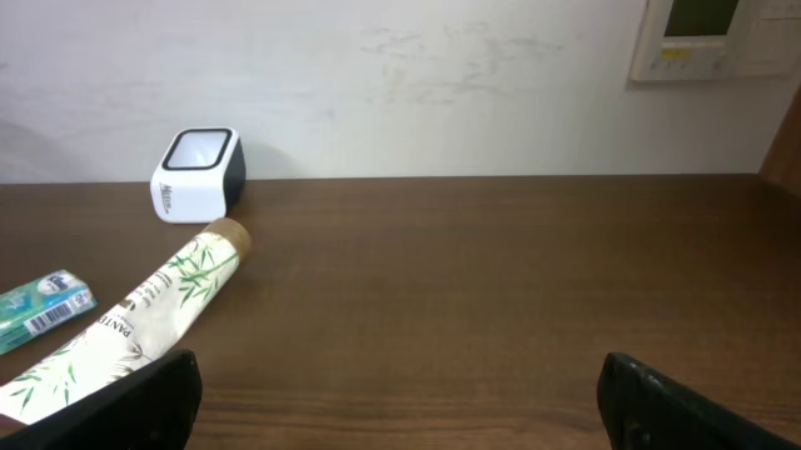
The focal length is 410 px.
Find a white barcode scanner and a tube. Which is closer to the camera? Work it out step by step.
White barcode scanner: pixel (198, 176), depth ≈ 49.1 cm
Tube: pixel (143, 325), depth ≈ 29.8 cm
Depths: 29.8 < 49.1
Answer: tube
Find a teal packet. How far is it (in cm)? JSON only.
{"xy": [48, 300], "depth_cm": 34.3}
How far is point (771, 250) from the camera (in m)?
0.444
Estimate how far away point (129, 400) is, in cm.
7.1
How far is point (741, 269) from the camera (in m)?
0.414
